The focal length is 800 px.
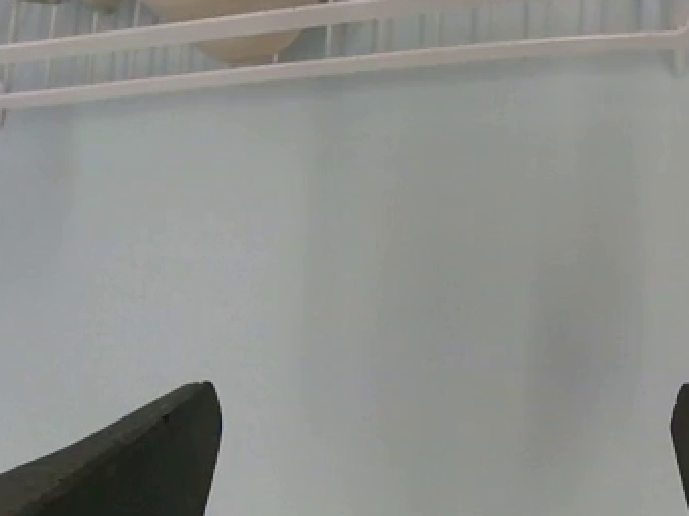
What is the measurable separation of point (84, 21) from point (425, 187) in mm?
233

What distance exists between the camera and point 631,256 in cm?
34.0

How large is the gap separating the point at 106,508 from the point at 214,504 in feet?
1.041

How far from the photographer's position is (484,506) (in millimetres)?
349

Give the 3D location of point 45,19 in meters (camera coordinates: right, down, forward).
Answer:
(-0.172, -0.138, 0.497)

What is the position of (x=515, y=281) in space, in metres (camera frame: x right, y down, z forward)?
(0.079, 0.011, 0.360)

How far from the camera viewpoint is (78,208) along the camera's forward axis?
472 millimetres

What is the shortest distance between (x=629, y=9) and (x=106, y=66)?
11.40 inches

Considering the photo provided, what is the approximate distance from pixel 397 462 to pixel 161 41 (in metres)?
0.212

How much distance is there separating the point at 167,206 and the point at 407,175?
137 millimetres

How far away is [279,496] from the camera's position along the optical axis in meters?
0.392

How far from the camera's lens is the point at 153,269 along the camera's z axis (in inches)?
17.48

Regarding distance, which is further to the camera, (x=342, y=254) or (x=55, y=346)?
(x=55, y=346)

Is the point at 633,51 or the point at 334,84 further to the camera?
the point at 334,84

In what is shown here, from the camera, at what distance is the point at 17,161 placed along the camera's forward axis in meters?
0.496

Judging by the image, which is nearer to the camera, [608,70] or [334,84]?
[608,70]

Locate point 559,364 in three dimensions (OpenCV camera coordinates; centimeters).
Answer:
(9.6, 4.8, 34.5)

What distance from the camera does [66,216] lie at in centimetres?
47.5

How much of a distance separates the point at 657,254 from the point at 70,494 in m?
0.294

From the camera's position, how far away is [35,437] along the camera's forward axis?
460mm

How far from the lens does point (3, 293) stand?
485mm

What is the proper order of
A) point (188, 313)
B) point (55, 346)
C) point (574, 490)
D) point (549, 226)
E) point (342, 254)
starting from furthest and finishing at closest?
1. point (55, 346)
2. point (188, 313)
3. point (342, 254)
4. point (549, 226)
5. point (574, 490)

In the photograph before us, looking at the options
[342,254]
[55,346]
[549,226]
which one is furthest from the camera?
[55,346]
